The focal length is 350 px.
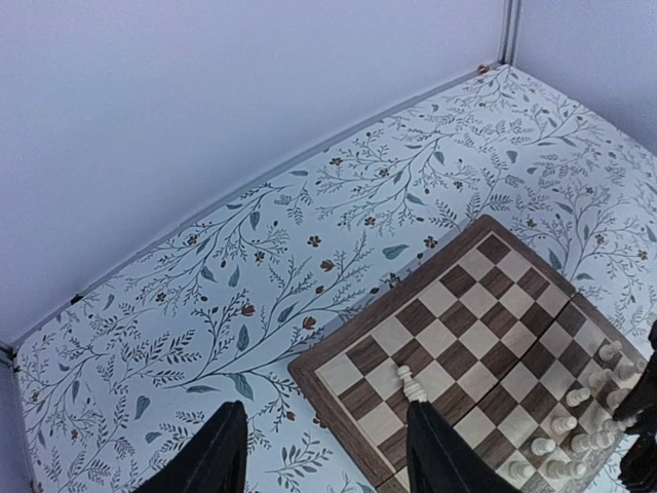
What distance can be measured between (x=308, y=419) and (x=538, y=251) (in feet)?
1.076

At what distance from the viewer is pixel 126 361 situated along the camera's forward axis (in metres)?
0.368

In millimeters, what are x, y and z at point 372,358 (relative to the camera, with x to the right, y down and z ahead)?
(43, 109, 313)

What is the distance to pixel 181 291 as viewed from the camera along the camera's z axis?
16.43 inches

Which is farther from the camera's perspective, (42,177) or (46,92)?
(42,177)

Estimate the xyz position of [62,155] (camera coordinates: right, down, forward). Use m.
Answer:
(-0.319, -0.104, 0.331)

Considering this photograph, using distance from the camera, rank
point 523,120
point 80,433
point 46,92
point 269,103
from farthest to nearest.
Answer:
1. point 523,120
2. point 269,103
3. point 80,433
4. point 46,92

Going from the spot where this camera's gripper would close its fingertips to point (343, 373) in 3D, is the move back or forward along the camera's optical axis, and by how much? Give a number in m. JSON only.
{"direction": "forward", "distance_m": 0.215}

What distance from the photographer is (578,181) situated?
42.9cm

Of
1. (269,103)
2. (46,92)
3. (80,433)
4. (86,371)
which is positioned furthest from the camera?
(269,103)

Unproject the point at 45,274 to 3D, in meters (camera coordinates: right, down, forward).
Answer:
(-0.417, 0.048, 0.403)

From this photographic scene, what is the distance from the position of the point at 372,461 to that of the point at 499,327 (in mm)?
175

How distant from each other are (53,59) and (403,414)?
1.641ft

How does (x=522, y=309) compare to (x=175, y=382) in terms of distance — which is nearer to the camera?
(x=522, y=309)

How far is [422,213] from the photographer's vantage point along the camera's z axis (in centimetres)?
43.4

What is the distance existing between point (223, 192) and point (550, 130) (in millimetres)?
557

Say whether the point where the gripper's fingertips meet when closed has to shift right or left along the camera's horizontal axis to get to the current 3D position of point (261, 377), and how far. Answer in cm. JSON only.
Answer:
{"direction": "left", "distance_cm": 6.8}

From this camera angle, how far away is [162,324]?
1.289 feet

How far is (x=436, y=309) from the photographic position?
0.332 m

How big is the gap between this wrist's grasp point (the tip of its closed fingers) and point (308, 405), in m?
0.249

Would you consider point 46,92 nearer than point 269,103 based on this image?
Yes

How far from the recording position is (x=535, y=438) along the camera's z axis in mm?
241

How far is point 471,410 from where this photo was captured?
269 mm

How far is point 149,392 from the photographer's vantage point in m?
0.342

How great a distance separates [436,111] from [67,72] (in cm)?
55.3

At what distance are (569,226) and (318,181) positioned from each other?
0.356 metres

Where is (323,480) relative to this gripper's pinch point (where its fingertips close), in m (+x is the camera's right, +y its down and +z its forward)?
(-0.003, 0.168, 0.179)
